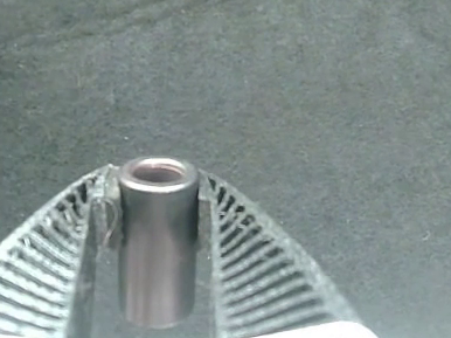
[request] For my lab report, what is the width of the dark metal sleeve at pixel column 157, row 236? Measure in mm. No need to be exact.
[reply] 18
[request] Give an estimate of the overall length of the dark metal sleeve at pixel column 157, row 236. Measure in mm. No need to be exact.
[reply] 41
